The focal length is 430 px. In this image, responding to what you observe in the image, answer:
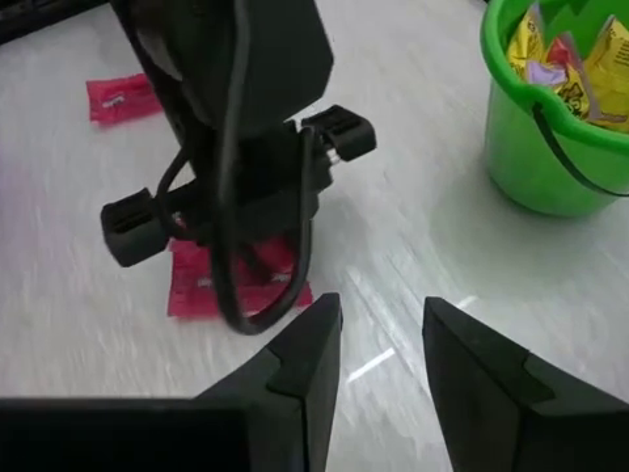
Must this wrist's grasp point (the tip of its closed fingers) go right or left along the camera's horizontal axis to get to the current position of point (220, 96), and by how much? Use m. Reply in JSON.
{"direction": "left", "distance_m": 0.052}

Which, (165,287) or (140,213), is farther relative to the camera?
(165,287)

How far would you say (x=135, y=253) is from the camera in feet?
0.818

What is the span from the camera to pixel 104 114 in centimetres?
43.7

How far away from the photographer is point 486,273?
0.318 meters

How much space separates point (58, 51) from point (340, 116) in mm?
378

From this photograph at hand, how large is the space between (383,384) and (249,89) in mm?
218

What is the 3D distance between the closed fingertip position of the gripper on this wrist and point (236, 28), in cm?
11.0

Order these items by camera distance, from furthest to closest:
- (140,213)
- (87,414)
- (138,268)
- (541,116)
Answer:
(138,268) > (140,213) > (541,116) > (87,414)

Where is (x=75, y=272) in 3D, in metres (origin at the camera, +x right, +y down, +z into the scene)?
(-0.196, 0.030, 0.363)

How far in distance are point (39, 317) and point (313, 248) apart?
22.2 centimetres

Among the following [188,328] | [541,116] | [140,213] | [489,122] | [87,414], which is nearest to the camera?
[87,414]

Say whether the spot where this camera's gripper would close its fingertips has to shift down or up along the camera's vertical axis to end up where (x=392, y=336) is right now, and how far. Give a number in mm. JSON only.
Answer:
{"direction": "down", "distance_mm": 54}

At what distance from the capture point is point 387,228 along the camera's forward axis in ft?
1.135

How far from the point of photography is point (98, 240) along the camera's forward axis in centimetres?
37.4

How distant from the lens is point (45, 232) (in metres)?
0.384

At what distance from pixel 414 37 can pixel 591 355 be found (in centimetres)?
34.3

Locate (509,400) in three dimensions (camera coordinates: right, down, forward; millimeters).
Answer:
(29, 24, 61)

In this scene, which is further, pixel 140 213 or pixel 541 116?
pixel 140 213

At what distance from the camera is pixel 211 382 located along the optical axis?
30.9 cm

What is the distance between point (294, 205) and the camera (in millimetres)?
224

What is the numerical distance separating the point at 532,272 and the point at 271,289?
0.653ft

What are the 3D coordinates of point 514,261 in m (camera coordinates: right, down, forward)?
(0.156, 0.020, 0.320)

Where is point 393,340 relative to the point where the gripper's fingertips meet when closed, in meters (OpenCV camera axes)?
(0.039, 0.057, 0.197)

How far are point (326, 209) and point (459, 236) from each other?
111mm

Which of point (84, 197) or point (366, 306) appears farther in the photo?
point (84, 197)

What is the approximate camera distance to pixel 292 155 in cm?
22.3
